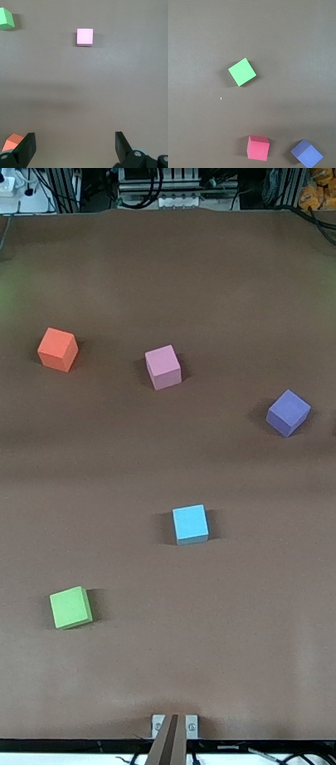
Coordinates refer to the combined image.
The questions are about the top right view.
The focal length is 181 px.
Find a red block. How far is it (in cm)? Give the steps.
Position in the image: (258, 147)
Edge pixels: (256, 159), (259, 136)
Size in pixels = sqrt((259 - 256)**2 + (159 - 136)**2) = 23 px
Physical size ~ 7.9 cm
Distance = focal length * physical size / size in pixels = 181 * 7.9 / 23 = 62.2 cm
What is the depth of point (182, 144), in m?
0.635
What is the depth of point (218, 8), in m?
0.565
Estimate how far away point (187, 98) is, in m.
0.610
